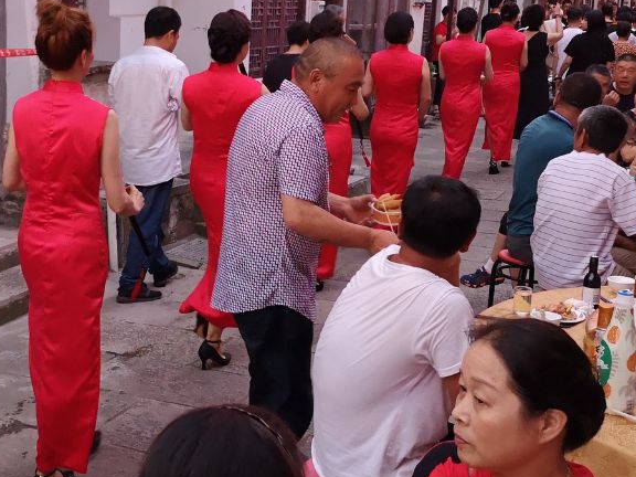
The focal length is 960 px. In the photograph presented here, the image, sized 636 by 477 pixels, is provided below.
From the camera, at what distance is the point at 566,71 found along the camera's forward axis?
42.7 feet

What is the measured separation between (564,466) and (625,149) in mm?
5142

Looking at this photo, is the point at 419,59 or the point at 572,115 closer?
the point at 572,115

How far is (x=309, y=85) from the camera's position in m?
3.98

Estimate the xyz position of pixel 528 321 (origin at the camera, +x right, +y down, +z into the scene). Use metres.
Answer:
(0.44, 0.17, 2.10)

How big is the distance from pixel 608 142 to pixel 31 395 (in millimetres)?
3260

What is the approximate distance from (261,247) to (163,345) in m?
2.22

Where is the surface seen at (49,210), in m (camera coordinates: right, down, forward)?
(-1.11, -0.12, 3.89)

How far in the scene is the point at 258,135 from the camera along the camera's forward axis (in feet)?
12.8

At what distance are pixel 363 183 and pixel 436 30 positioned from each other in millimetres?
8872

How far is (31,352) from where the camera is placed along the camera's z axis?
4.01 meters

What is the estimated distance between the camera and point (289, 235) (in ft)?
12.9

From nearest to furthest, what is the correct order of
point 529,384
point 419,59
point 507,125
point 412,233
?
point 529,384 → point 412,233 → point 419,59 → point 507,125

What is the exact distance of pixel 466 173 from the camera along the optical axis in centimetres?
1225

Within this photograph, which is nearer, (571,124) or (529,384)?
(529,384)

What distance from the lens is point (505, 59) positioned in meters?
11.2

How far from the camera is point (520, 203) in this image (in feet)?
20.0

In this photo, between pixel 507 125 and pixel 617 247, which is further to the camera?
pixel 507 125

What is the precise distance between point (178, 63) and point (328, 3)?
846cm

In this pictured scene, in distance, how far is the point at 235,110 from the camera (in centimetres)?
588

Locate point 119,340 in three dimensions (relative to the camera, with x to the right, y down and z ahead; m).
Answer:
(-1.24, 0.64, 5.95)

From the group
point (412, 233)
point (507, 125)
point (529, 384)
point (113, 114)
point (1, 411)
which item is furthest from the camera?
point (507, 125)

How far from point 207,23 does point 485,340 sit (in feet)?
32.3
